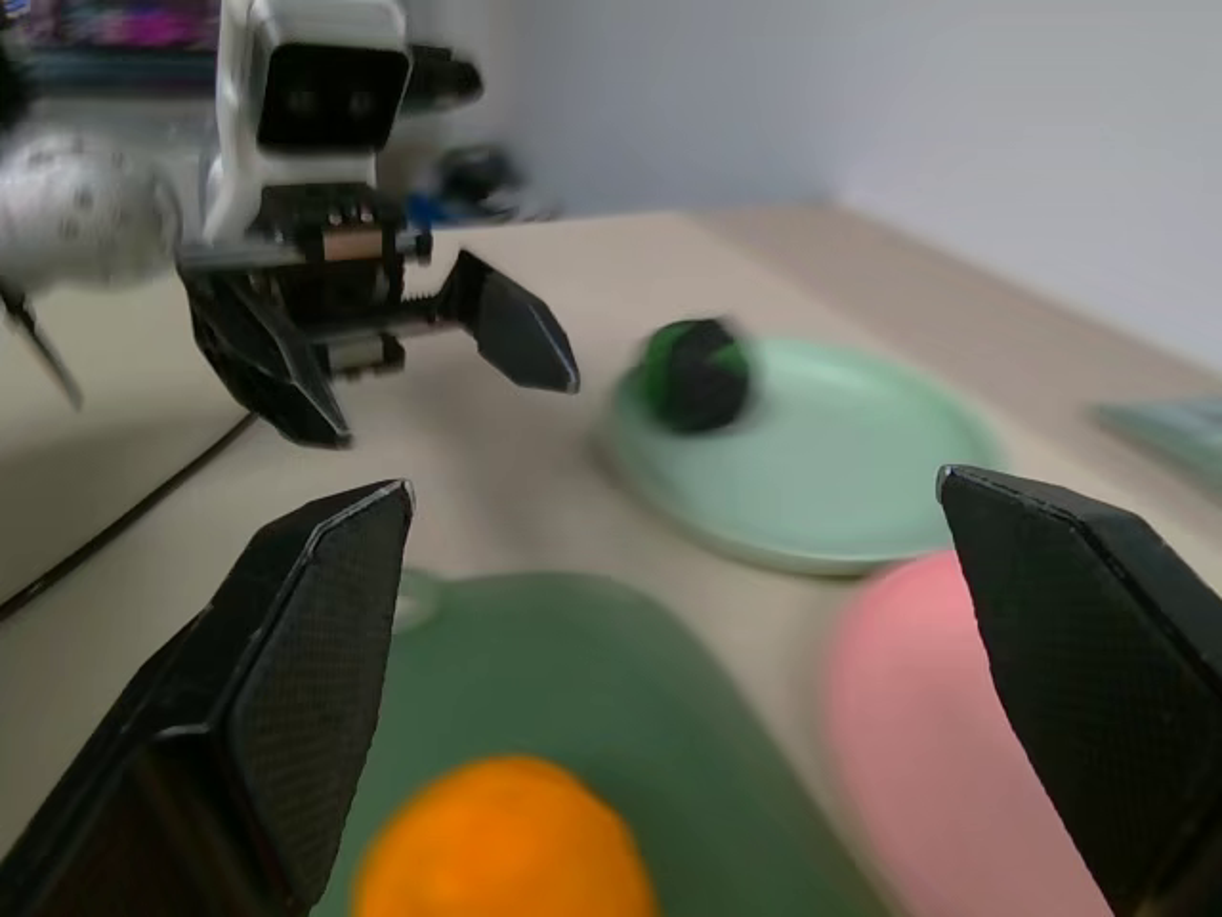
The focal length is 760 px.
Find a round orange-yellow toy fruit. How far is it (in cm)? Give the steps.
Position in the image: (506, 839)
Opposite edges: (379, 836), (631, 836)
Apparent span = 631 - 379 = 252 px
True span: about 5.9 cm
Distance = focal length * true span / apparent span = 760 * 5.9 / 252 = 17.8 cm
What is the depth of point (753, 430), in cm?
41.3
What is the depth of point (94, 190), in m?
0.268
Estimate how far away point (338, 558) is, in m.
0.076
